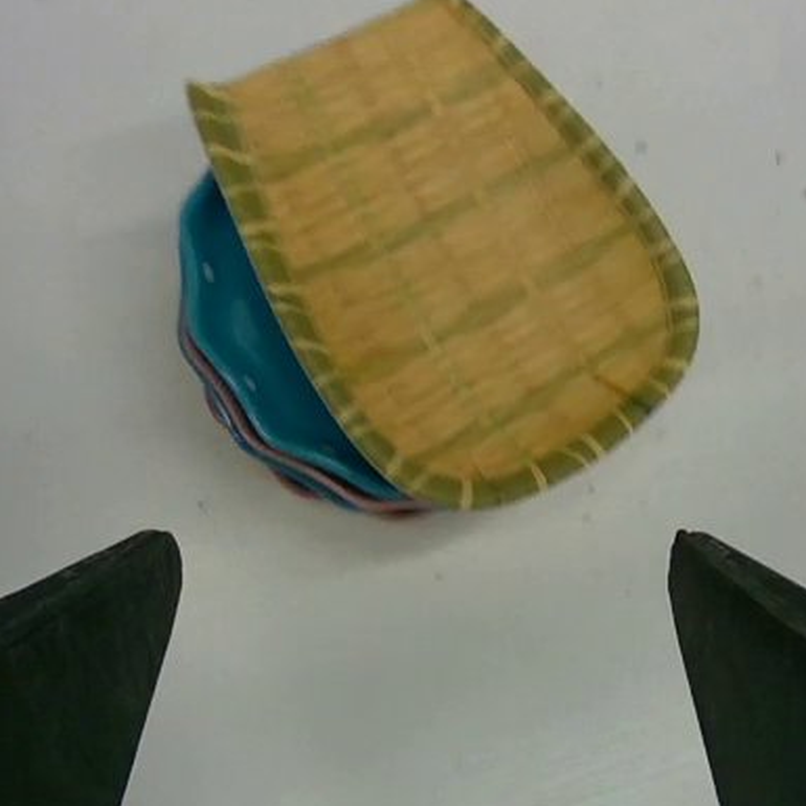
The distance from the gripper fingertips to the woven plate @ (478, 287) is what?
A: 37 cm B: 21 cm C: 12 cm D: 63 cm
B
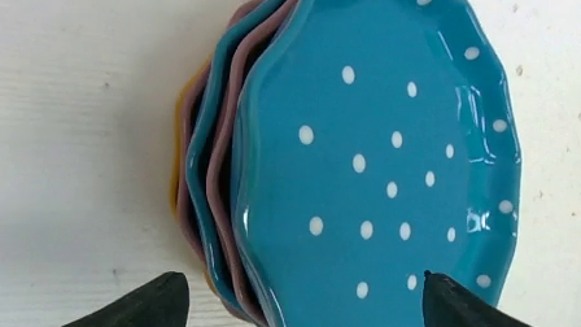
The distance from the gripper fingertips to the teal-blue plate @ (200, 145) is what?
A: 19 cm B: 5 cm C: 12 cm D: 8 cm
D
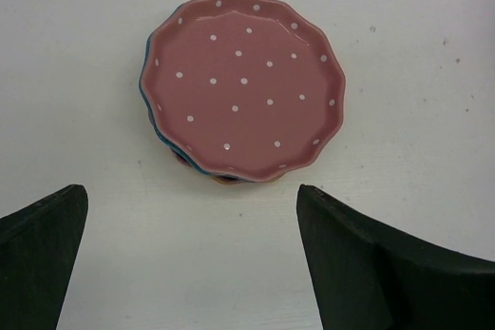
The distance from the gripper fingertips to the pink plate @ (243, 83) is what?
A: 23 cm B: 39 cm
A
